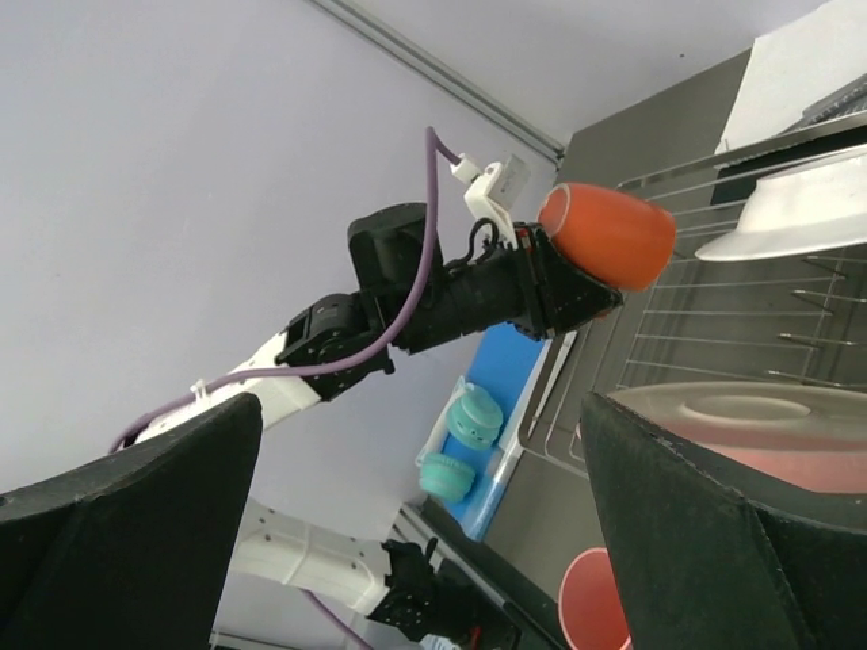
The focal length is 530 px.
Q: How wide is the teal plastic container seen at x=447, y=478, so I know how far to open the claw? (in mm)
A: Approximately 74 mm.
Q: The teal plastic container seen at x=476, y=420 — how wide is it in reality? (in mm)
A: Probably around 73 mm.
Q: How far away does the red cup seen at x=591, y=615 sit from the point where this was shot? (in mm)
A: Depth: 422 mm.
